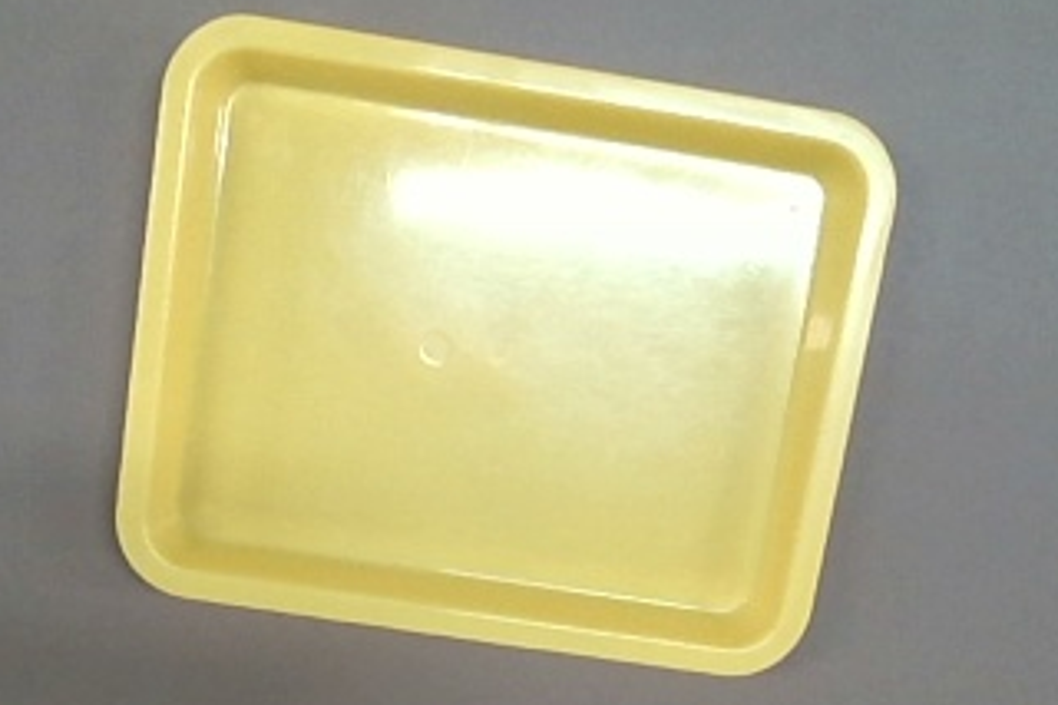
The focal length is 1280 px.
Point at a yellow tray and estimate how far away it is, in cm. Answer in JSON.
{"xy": [500, 335], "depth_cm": 61.2}
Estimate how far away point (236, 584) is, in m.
0.61
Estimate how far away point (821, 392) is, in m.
0.60
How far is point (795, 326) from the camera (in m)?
0.61
